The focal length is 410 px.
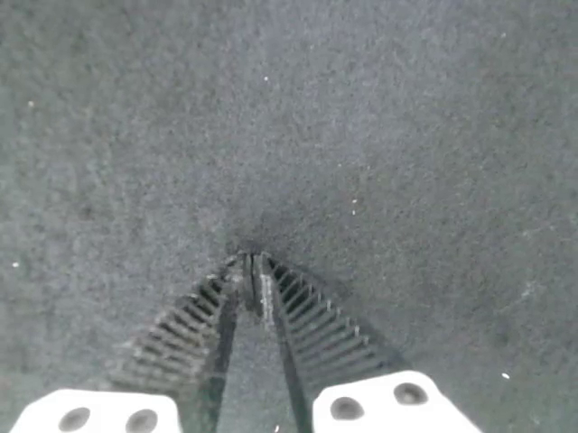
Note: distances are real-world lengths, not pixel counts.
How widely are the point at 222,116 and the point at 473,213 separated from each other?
0.255 ft

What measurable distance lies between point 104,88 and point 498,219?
0.116 metres

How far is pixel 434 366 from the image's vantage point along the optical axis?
0.437ft

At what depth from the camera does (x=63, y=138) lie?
0.108 metres

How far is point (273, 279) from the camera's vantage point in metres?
0.108

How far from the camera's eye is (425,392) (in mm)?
72

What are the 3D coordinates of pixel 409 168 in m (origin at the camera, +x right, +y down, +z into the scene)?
(0.036, -0.012, 0.117)

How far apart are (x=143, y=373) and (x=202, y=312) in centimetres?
2.0

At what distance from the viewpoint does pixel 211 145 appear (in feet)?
0.365

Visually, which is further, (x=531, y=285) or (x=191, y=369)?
(x=531, y=285)

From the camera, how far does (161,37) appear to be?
0.103m

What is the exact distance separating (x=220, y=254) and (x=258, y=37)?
0.060 metres

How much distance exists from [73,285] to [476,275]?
12.0 cm

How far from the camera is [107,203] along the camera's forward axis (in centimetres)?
11.3

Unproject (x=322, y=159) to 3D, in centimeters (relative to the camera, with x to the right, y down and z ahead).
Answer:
(1.1, -1.5, 11.4)

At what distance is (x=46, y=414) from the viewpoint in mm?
68

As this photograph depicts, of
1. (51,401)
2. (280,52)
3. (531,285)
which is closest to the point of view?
(51,401)

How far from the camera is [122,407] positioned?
6.8 centimetres

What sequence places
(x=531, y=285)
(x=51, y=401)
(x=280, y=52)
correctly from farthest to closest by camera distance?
(x=531, y=285)
(x=280, y=52)
(x=51, y=401)

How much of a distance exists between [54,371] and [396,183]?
0.117 metres

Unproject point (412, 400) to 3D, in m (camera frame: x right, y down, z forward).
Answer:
(0.022, 0.033, 0.072)

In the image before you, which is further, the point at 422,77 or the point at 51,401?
the point at 422,77

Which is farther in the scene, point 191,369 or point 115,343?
point 115,343
